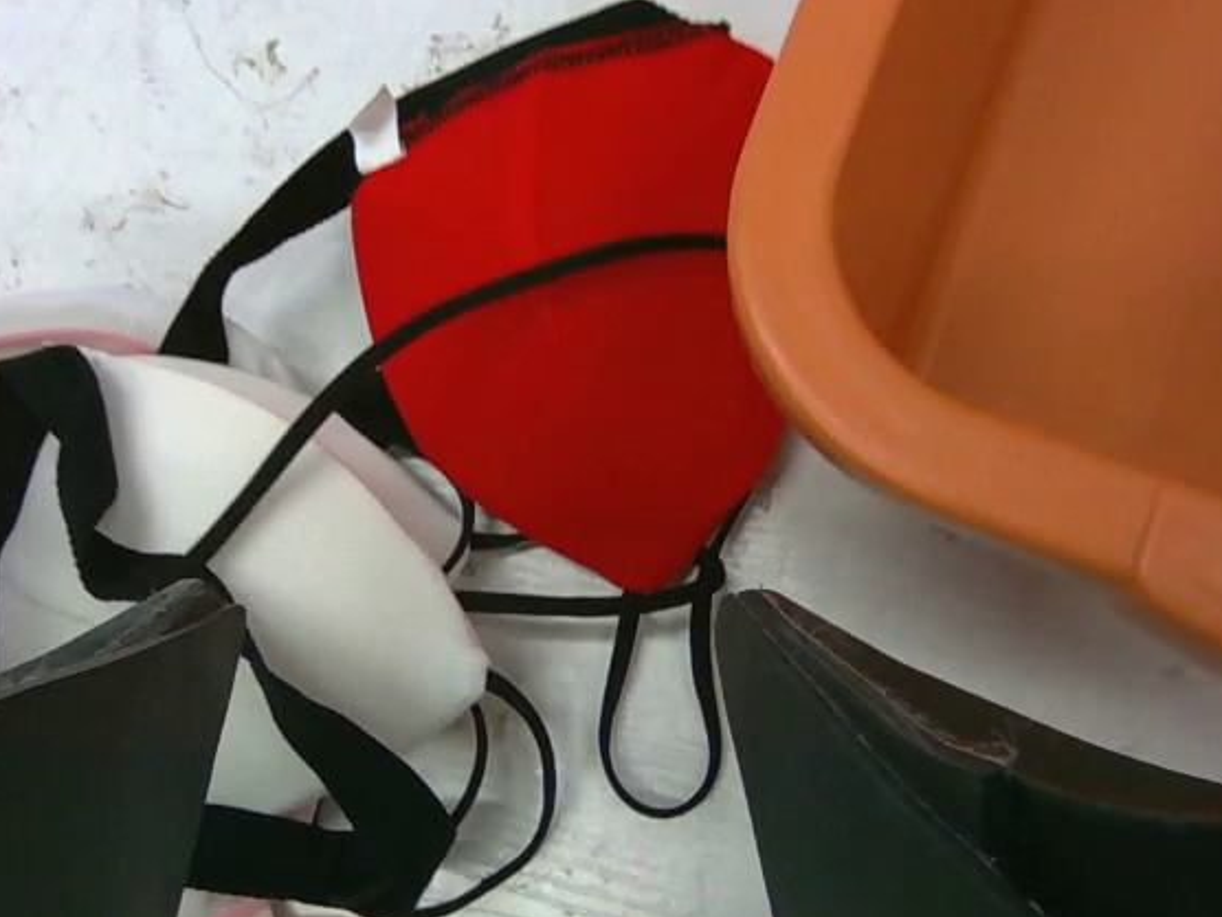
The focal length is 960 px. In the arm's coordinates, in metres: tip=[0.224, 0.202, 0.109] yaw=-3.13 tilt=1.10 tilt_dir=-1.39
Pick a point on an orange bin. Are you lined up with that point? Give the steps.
Orange bin: at (1084, 280)
Where the gripper would land if lowered vertically: (602, 634)
Error right in the image ~ 0.120 m
Error up in the image ~ 0.083 m
Image right, in the arm's axes = (cos(yaw), sin(yaw)) = (cos(-3.13), sin(-3.13)) = (-1.000, -0.012)
Image up, in the arm's axes = (-sin(yaw), cos(yaw)) = (0.012, -1.000)
Move = error right * image right + error up * image up = 0.120 * (-1.000, -0.012) + 0.083 * (0.012, -1.000) = (-0.119, -0.084) m
New position = tip + move = (0.224, 0.202) + (-0.119, -0.084) = (0.105, 0.118) m
Distance to move = sqrt((-0.119)**2 + (-0.084)**2) = 0.146 m
Lined up (within 0.02 m)? 0.146 >= 0.02, so no
